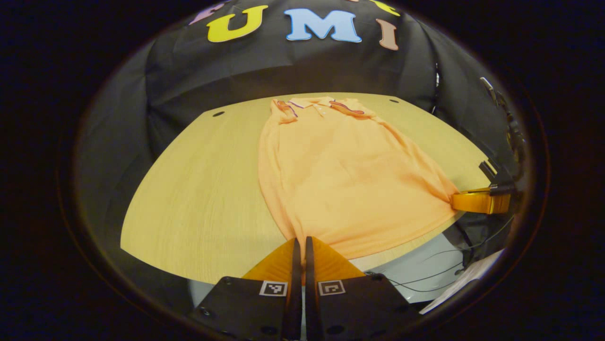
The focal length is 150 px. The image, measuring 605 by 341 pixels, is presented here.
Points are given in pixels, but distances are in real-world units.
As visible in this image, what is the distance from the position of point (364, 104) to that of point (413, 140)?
0.306 metres

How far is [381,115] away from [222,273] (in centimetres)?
58.7

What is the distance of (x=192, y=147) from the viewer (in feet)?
1.101

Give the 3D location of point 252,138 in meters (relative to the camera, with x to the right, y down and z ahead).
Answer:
(-0.118, -0.093, 0.334)

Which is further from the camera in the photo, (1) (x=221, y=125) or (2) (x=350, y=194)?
(1) (x=221, y=125)

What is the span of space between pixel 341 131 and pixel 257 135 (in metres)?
0.202

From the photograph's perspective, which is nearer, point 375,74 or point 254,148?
point 254,148

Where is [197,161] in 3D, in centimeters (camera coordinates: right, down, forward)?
(-23.7, -3.0, 28.2)

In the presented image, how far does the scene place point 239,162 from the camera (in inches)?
10.58

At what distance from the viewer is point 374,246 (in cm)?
13.8

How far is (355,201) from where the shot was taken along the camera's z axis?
0.189 metres

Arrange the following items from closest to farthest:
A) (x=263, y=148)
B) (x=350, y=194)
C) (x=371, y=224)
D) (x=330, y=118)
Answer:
(x=371, y=224) < (x=350, y=194) < (x=263, y=148) < (x=330, y=118)

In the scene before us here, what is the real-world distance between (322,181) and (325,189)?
0.017 meters

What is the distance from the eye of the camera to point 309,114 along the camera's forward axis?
426mm

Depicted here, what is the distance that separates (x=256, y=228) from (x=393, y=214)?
17.5cm

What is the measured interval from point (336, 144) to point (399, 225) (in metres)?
0.206

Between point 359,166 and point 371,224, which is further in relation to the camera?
point 359,166

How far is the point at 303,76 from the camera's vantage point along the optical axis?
1.954ft

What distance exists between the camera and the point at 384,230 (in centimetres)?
15.1

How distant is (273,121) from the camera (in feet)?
1.267

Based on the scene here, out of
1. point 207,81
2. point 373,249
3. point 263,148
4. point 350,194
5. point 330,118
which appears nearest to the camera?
point 373,249

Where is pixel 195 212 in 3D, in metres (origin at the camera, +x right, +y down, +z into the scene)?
(-0.163, 0.068, 0.181)

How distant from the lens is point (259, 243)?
150mm
